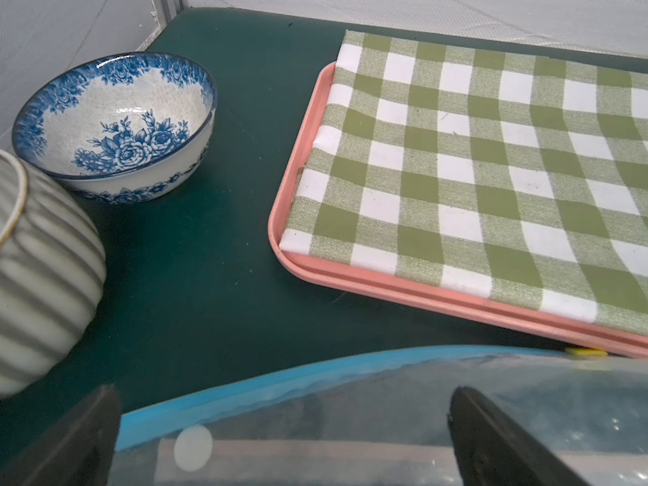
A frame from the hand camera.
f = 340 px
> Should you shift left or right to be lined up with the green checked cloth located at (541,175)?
right
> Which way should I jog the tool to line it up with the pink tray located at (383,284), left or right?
right
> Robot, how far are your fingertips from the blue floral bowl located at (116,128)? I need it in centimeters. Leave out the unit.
22.7
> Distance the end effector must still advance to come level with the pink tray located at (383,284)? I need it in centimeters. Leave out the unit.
7.8
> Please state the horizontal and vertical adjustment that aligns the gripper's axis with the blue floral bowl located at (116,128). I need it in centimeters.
left: 12.5 and up: 2.9
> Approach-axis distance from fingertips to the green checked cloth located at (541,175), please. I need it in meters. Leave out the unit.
0.142
